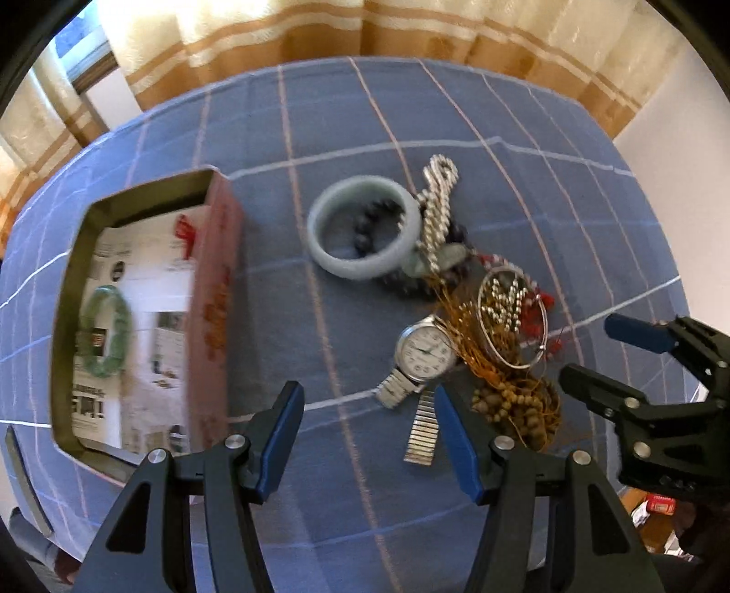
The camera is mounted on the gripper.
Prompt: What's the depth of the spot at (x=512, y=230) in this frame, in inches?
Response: approximately 7.7 inches

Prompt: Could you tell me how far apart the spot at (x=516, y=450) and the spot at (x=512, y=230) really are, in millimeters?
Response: approximately 180 millimeters

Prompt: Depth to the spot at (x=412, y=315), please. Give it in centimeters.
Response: approximately 17.4 centimeters

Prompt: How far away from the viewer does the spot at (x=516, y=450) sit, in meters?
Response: approximately 0.069 meters

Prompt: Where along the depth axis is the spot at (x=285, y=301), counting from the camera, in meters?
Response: approximately 0.170 meters

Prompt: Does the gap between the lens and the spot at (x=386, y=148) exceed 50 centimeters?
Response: no

